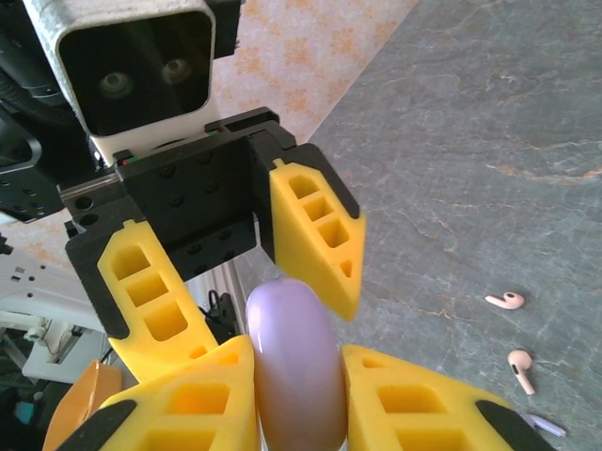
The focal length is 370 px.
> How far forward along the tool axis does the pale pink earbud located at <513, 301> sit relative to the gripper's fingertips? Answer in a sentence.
The pale pink earbud located at <513, 301> is 18.5 centimeters ahead.
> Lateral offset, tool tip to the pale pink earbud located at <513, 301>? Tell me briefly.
Just about 17.9 centimeters right.
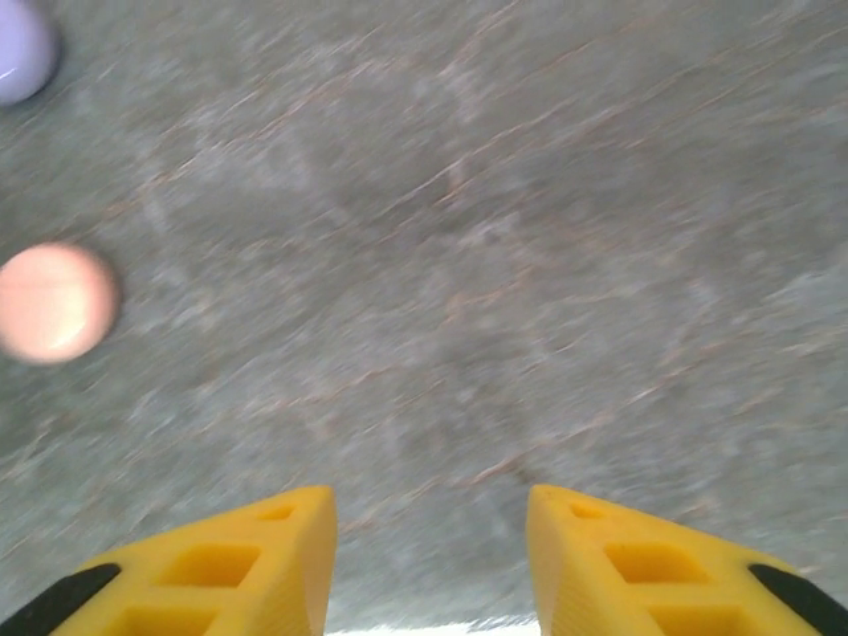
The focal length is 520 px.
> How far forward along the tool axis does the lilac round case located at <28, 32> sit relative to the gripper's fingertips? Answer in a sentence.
The lilac round case is 18.9 centimeters ahead.
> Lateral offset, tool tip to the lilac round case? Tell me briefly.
Just about 17.7 centimeters left.
